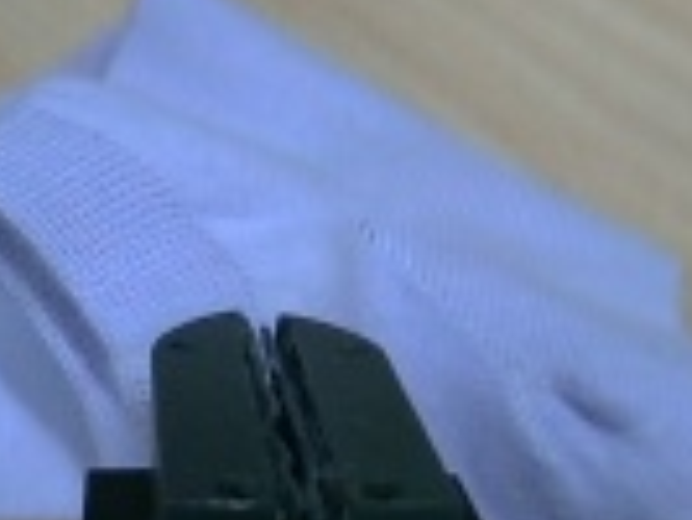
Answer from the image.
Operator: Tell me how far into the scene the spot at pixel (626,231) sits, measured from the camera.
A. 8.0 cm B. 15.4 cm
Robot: B
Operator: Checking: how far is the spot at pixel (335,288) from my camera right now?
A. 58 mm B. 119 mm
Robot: B
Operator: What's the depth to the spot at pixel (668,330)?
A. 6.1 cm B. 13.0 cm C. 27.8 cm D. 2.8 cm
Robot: B
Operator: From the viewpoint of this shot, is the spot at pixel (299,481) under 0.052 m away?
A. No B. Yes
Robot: A
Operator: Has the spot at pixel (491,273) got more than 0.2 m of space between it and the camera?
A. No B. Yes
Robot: A
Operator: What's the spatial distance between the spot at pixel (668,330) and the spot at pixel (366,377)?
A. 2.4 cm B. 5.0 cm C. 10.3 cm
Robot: B
